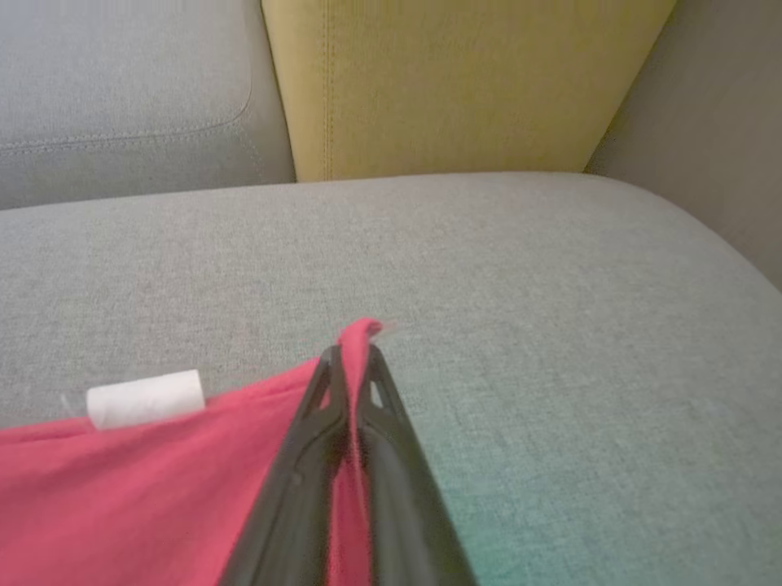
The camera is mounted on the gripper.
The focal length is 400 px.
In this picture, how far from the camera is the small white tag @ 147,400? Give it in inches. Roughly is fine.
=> Close to 6 in.
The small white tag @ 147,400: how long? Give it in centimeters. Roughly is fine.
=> around 4 cm
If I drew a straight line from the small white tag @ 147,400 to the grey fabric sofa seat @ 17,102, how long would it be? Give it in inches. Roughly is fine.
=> Roughly 15 in.
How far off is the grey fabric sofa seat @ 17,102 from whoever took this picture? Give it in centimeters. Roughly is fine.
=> Estimated at 35 cm.
